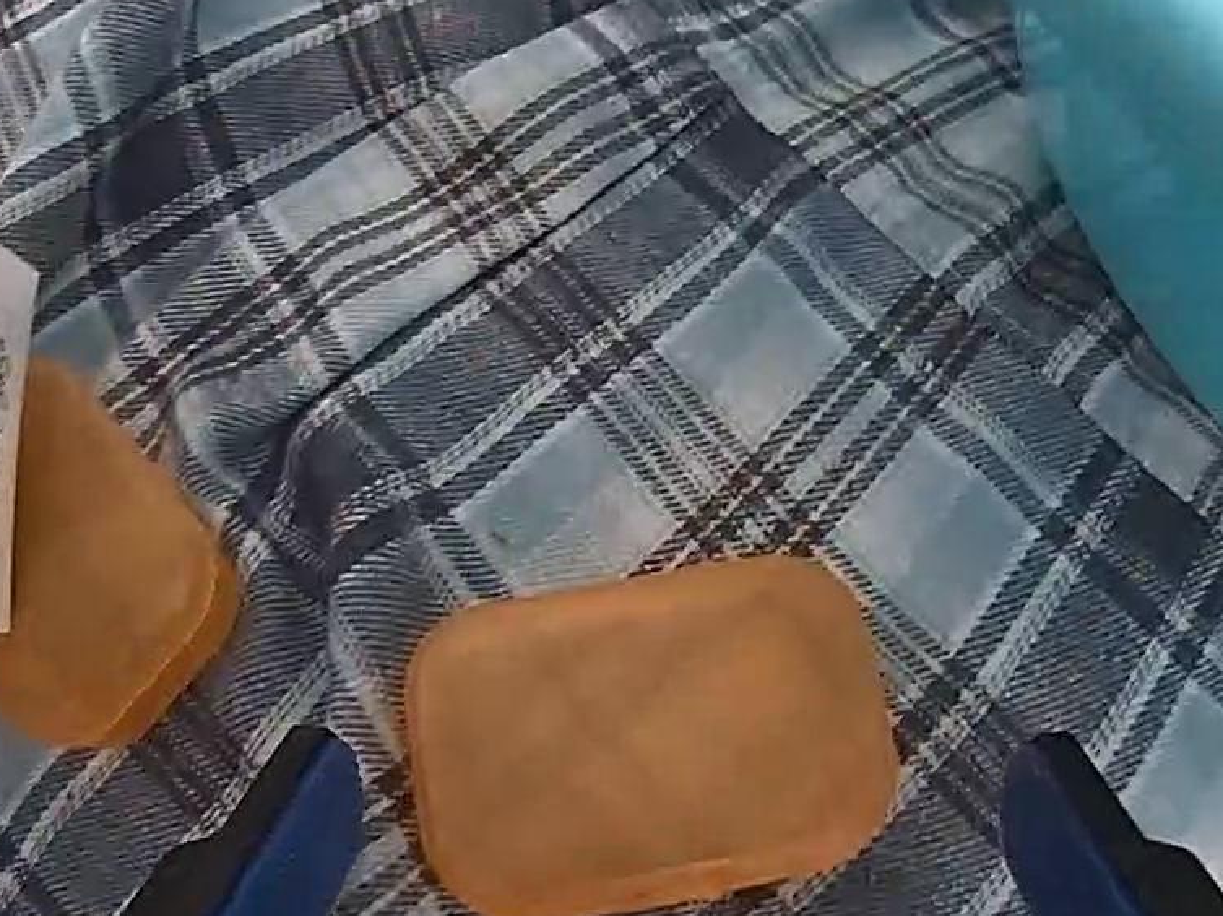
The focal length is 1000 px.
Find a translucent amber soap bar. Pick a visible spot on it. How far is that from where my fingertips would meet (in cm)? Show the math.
Where the fingertips would meet: pixel (681, 752), depth: about 12.9 cm
Translucent amber soap bar: pixel (691, 733), depth: about 11.9 cm
Ahead = object depth - fingertip depth = 11.9 - 12.9 = -1.0 cm
Right of the fingertips: about 0.1 cm
Down from the fingertips: about -0.5 cm
Distance = sqrt(ahead^2 + right^2 + down^2) = sqrt((-1.0)^2 + 0.1^2 + (-0.5)^2) = 1.1 cm
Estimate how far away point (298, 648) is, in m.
0.137
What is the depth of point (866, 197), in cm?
17.5
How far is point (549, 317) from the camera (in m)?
0.165
